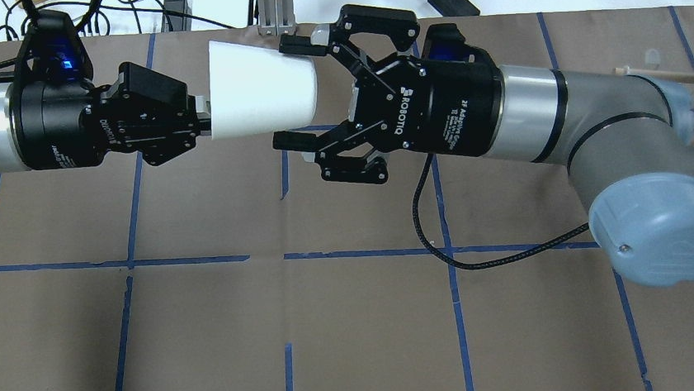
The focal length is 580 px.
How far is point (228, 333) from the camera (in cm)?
83.9
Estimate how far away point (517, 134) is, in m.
0.453
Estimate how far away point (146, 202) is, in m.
0.941
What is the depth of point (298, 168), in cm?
94.9
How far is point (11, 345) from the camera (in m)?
0.851
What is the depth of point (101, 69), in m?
1.060
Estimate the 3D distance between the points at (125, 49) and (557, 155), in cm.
86.1
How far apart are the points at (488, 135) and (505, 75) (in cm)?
4.7
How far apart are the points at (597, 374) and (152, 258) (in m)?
0.661
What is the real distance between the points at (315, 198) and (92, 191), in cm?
36.8
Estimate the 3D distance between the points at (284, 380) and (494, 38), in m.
0.728
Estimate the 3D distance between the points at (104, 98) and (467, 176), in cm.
64.0
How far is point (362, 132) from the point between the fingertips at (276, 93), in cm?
7.9
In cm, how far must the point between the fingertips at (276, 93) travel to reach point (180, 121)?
8.5
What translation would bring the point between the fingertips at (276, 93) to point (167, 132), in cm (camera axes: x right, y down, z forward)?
-9.7, 2.6, 2.6
